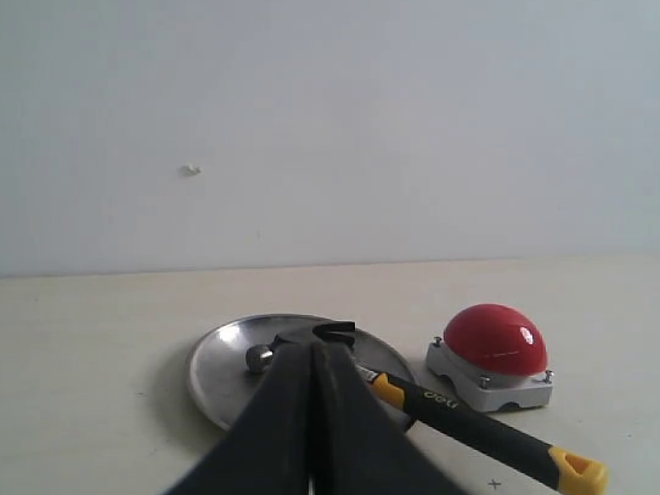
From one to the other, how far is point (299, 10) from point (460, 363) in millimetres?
393

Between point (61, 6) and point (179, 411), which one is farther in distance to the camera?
point (61, 6)

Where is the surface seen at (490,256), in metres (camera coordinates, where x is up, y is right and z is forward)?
(-0.012, 0.234, 0.886)

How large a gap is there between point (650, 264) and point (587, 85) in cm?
33.4

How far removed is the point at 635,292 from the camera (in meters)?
0.85

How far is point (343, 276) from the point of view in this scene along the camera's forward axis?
76.3cm

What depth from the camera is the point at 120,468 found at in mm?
412

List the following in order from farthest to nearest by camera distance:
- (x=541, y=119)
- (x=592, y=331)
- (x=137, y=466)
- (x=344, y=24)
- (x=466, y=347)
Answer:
1. (x=541, y=119)
2. (x=592, y=331)
3. (x=344, y=24)
4. (x=466, y=347)
5. (x=137, y=466)

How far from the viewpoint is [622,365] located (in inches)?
25.61

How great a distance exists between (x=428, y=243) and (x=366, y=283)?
13.4cm

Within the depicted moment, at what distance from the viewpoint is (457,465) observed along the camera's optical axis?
46.7 cm

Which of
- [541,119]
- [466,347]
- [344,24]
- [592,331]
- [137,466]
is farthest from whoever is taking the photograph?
[541,119]

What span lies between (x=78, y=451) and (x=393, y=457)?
1.326 feet

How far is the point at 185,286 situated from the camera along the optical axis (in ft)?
2.21

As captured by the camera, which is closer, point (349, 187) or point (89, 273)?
point (89, 273)

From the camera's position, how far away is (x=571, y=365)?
0.63 metres

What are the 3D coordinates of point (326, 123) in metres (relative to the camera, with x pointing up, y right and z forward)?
(0.146, -0.004, 0.697)

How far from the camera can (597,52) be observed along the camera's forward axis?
0.80 m

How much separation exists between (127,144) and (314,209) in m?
0.24

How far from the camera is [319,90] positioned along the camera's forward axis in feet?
2.22

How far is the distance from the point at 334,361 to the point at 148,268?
2.045 ft

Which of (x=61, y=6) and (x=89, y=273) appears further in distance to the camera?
(x=89, y=273)

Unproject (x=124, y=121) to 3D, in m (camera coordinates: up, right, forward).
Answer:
(0.131, -0.213, 0.612)
